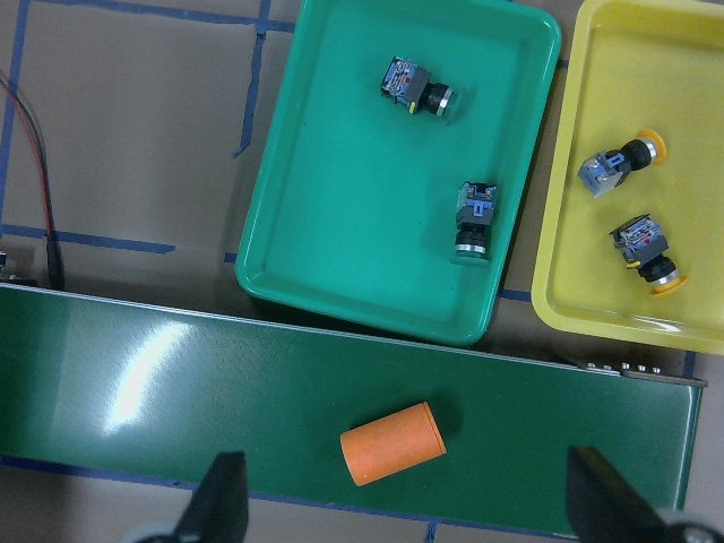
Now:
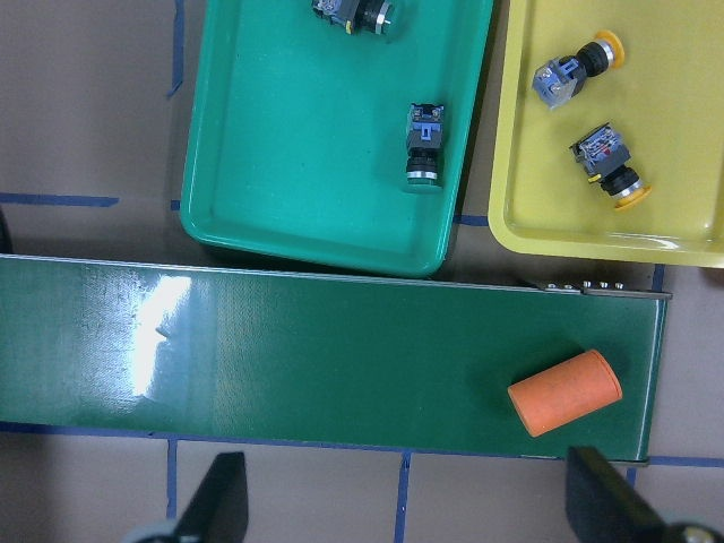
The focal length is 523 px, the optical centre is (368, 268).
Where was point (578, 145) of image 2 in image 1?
[619, 232]
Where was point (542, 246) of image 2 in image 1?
[581, 325]
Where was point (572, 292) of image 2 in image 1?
[612, 373]
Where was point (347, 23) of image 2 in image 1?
[412, 104]
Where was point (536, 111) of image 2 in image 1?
[580, 198]
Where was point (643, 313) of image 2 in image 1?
[677, 400]
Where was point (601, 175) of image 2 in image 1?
[640, 262]
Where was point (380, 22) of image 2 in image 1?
[443, 105]
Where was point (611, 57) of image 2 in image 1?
[654, 154]
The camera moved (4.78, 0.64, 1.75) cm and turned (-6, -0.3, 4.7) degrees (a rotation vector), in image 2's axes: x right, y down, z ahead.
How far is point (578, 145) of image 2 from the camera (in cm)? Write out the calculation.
Same point in image 1: (619, 232)
Lens distortion: small
Corrected for the turn = (619, 232) rotated by (6, 0.3, -4.7) degrees = (620, 155)
Shift in x = 620 − 578 = 42 px
Pixels from centre = 620 − 368 = 252 px
Depth = (focal length × move right − pixels from centre × move ahead) ÷ shift = (523 × 4.78 − 252 × 1.75) ÷ 42 = (2499.94 − 441) ÷ 42 = 2058.94 ÷ 42 = 49.0 cm
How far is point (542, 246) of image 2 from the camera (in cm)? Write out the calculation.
Same point in image 1: (581, 325)
Lens distortion: small
Corrected for the turn = (581, 325) rotated by (6, 0.3, -4.7) degrees = (585, 252)
Shift in x = 585 − 542 = 43 px
Pixels from centre = 585 − 368 = 217 px
Depth = (focal length × move right − pixels from centre × move ahead) ÷ shift = (523 × 4.78 − 217 × 1.75) ÷ 43 = (2499.94 − 379.75) ÷ 43 = 2120.19 ÷ 43 = 49.3 cm
